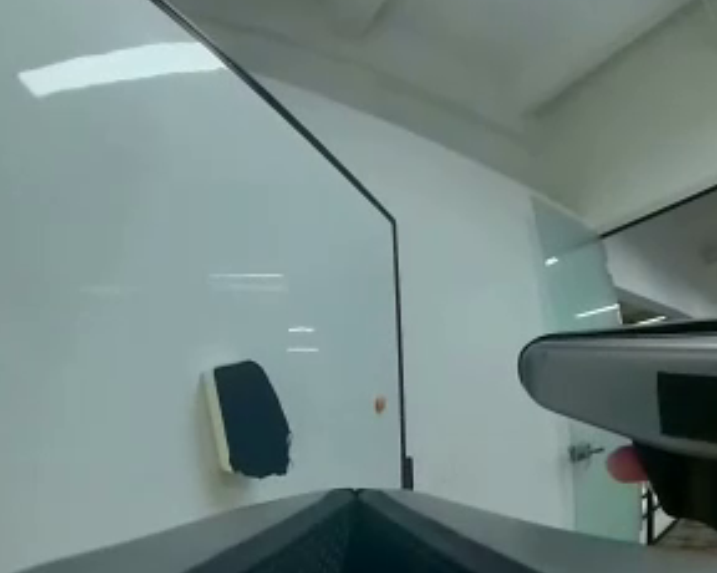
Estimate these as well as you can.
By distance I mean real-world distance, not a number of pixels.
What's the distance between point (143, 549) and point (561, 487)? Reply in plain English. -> It comes to 202 centimeters.
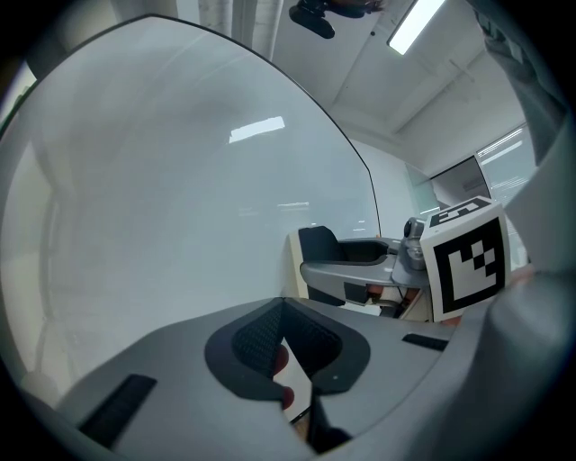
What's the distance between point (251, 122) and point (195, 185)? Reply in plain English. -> It comes to 14 centimeters.
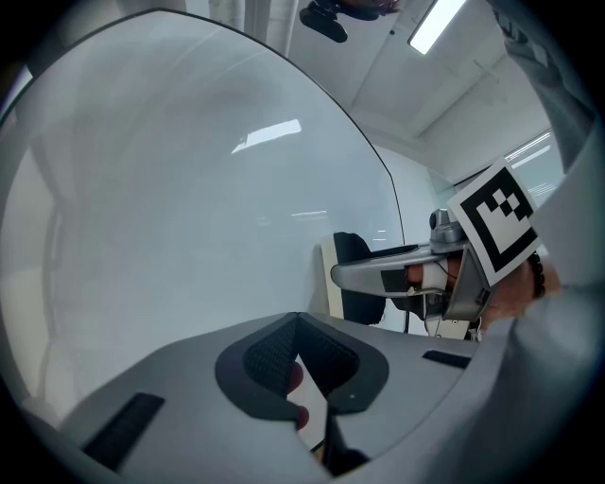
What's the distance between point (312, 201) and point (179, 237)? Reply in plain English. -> It comes to 15 centimeters.
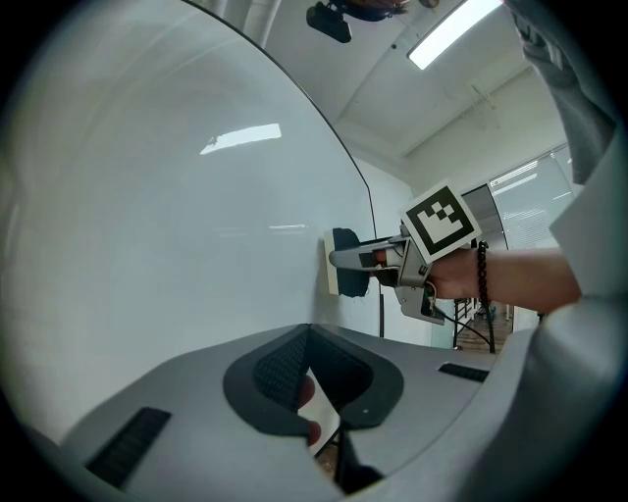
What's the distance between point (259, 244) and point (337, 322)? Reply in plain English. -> It comes to 22 centimeters.
